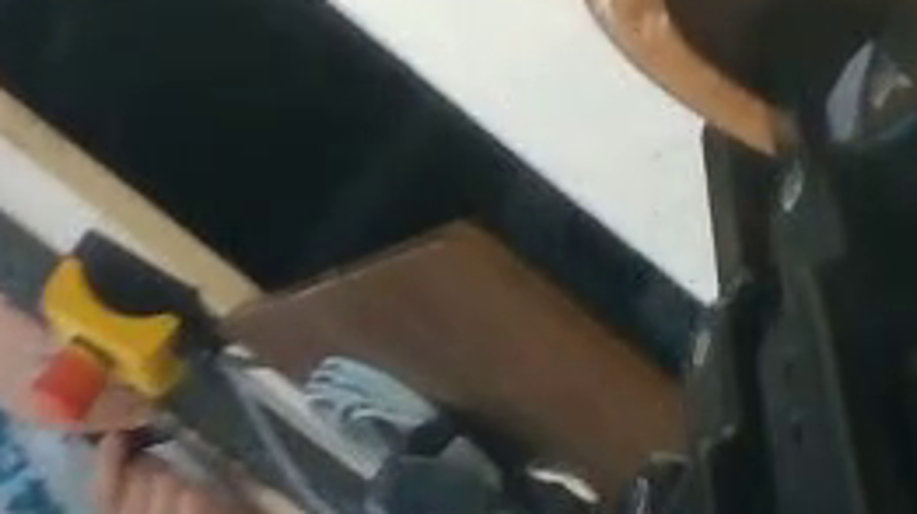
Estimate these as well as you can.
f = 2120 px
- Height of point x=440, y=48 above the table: 0.0 inches
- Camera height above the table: 10.2 inches
